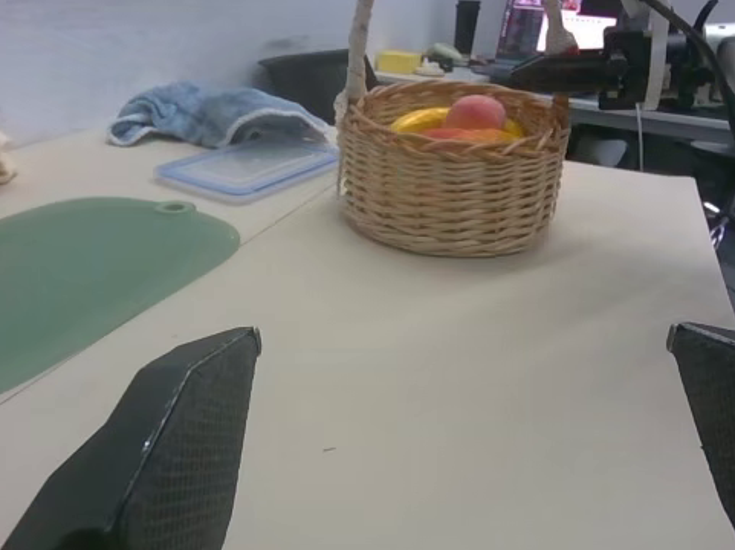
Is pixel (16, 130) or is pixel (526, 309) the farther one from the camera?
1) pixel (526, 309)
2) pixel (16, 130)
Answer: 2) pixel (16, 130)
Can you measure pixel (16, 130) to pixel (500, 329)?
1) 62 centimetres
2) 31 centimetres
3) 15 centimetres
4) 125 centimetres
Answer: 1) 62 centimetres
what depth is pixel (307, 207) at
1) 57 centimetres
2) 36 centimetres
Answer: 1) 57 centimetres
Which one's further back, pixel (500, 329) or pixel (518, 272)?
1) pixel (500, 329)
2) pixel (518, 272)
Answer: 2) pixel (518, 272)
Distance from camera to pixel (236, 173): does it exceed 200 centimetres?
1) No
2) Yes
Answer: 1) No
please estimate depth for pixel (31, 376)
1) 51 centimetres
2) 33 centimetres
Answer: 2) 33 centimetres
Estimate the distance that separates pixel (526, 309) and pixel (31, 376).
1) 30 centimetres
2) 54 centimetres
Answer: 1) 30 centimetres
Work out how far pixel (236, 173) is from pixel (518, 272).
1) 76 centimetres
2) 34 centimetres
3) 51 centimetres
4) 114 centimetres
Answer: 2) 34 centimetres
